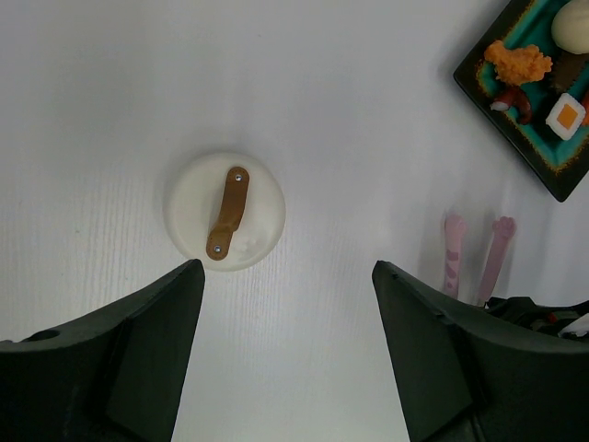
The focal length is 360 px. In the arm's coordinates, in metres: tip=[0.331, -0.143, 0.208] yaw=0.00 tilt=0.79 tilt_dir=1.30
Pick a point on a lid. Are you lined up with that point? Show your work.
Lid: pixel (225, 212)
Spot straight below the gripper: (241, 225)
Offset right in the picture ≈ -0.014 m
Offset up in the picture ≈ 0.012 m
Picture right, in the arm's axes = (cos(yaw), sin(yaw)) = (cos(0.00), sin(0.00)) = (1.000, 0.000)
Picture up, in the arm's axes = (-sin(yaw), cos(yaw)) = (0.000, 1.000)
Move = offset right * picture right + offset up * picture up = -0.014 * (1.000, 0.000) + 0.012 * (0.000, 1.000) = (-0.014, 0.012) m
Goal = tip + move = (0.331, -0.143) + (-0.014, 0.012) = (0.317, -0.131) m
Length of the move = sqrt((-0.014)^2 + 0.012^2) = 0.018 m
Lined up (within 0.02 m)? 0.018 < 0.02, so yes
